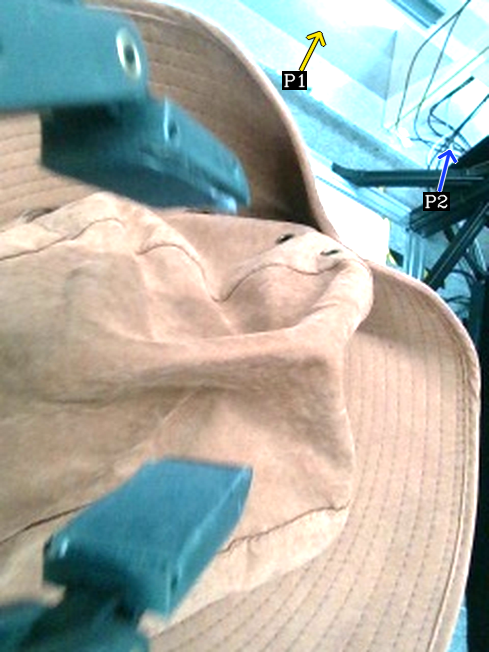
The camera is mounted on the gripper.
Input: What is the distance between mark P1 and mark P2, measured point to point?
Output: Just about 2.1 feet.
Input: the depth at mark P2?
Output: 5.2 feet, roughly.
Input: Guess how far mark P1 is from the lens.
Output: Mark P1 sits about 4.9 feet away.
